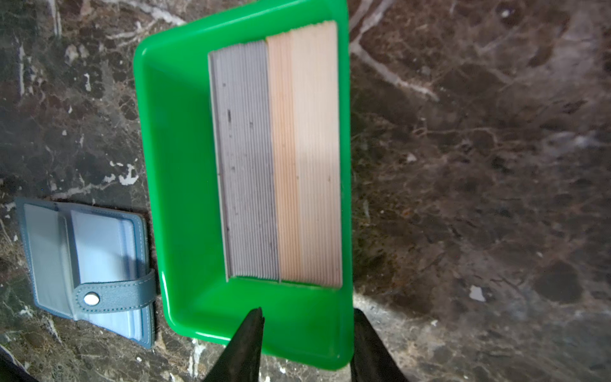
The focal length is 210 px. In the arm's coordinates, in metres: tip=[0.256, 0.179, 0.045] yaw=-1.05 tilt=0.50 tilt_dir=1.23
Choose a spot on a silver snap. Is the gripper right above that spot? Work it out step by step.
Silver snap: at (92, 299)
Going straight down, the gripper lands at: (320, 284)
Gap right in the picture ~ -0.158 m
Gap up in the picture ~ -0.020 m
Picture right, in the arm's axes = (cos(yaw), sin(yaw)) = (cos(-1.05), sin(-1.05)) = (0.498, -0.867)
Picture up, in the arm's axes = (-sin(yaw), cos(yaw)) = (0.867, 0.498)
Move = gap right * picture right + gap up * picture up = -0.158 * (0.498, -0.867) + (-0.020) * (0.867, 0.498) = (-0.096, 0.127) m
New position = tip + move = (0.256, 0.179) + (-0.096, 0.127) = (0.160, 0.306) m
Distance to move = sqrt((-0.096)**2 + 0.127**2) = 0.159 m
Lined up (within 0.02 m)? 0.159 >= 0.02, so no
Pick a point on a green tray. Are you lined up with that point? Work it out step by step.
Green tray: at (189, 235)
Going straight down, the gripper lands at: (320, 284)
Gap right in the picture ~ -0.066 m
Gap up in the picture ~ 0.030 m
Picture right, in the arm's axes = (cos(yaw), sin(yaw)) = (cos(-1.05), sin(-1.05)) = (0.498, -0.867)
Picture up, in the arm's axes = (-sin(yaw), cos(yaw)) = (0.867, 0.498)
Move = gap right * picture right + gap up * picture up = -0.066 * (0.498, -0.867) + 0.030 * (0.867, 0.498) = (-0.007, 0.072) m
New position = tip + move = (0.256, 0.179) + (-0.007, 0.072) = (0.249, 0.251) m
Distance to move = sqrt((-0.007)**2 + 0.072**2) = 0.072 m
Lined up (within 0.02 m)? 0.072 >= 0.02, so no
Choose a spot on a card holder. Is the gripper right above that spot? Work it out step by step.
Card holder: at (86, 247)
Going straight down, the gripper lands at: (320, 284)
Gap right in the picture ~ -0.201 m
Gap up in the picture ~ 0.005 m
Picture right, in the arm's axes = (cos(yaw), sin(yaw)) = (cos(-1.05), sin(-1.05)) = (0.498, -0.867)
Picture up, in the arm's axes = (-sin(yaw), cos(yaw)) = (0.867, 0.498)
Move = gap right * picture right + gap up * picture up = -0.201 * (0.498, -0.867) + 0.005 * (0.867, 0.498) = (-0.096, 0.177) m
New position = tip + move = (0.256, 0.179) + (-0.096, 0.177) = (0.160, 0.356) m
Distance to move = sqrt((-0.096)**2 + 0.177**2) = 0.201 m
Lined up (within 0.02 m)? 0.201 >= 0.02, so no
